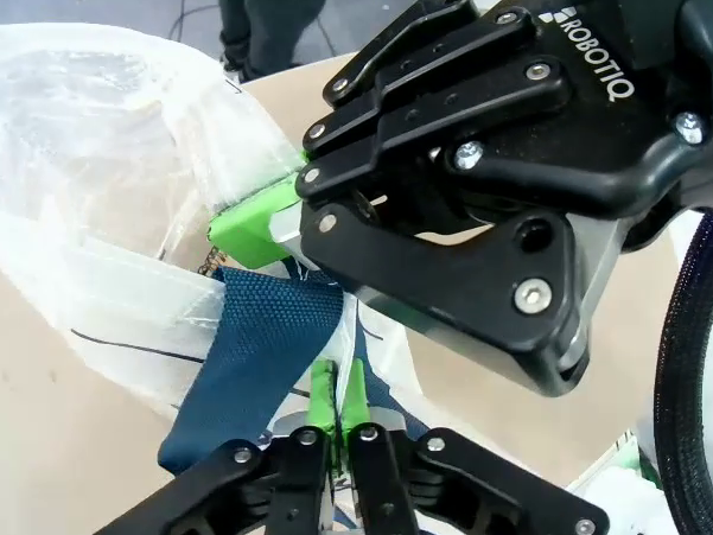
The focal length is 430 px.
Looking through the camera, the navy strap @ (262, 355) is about 5.1 in away.
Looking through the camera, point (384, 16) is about 57.8 in away.
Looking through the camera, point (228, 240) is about 5.0 in away.
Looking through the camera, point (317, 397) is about 4.9 in away.
